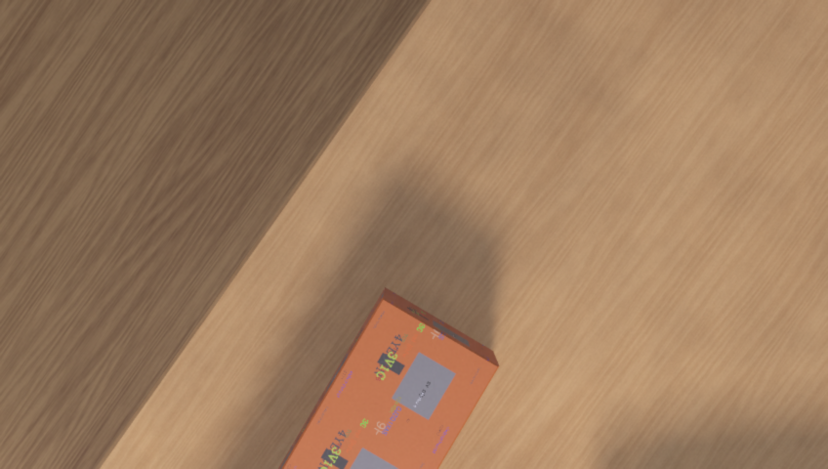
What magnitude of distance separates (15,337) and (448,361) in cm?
103.2

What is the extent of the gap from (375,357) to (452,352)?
3.9 centimetres

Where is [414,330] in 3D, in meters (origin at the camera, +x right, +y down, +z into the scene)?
(0.000, 0.048, 0.831)

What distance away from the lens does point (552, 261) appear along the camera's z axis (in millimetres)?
896

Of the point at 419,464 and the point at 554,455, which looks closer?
the point at 419,464

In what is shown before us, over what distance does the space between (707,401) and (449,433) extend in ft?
0.51

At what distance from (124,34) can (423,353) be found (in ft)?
3.29

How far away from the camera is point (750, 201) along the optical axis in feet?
2.94

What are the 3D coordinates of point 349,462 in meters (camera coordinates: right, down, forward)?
(-0.033, 0.115, 0.834)

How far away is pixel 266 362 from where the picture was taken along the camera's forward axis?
0.90 meters

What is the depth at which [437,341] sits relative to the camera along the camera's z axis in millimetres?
831

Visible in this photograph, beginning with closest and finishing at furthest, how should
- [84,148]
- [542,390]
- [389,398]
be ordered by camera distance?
1. [389,398]
2. [542,390]
3. [84,148]

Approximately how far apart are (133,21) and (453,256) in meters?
0.94

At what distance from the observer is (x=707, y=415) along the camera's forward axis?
0.90 m

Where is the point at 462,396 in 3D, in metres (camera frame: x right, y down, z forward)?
(0.024, 0.081, 0.833)

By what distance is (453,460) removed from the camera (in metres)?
0.90

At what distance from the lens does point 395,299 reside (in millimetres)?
862

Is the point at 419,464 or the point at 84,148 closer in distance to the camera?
the point at 419,464

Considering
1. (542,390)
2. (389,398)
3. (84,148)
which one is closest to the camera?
(389,398)

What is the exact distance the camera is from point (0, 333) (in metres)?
1.76

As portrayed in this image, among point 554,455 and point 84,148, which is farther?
point 84,148

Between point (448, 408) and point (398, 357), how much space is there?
0.04 meters

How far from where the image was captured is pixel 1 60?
5.737 feet
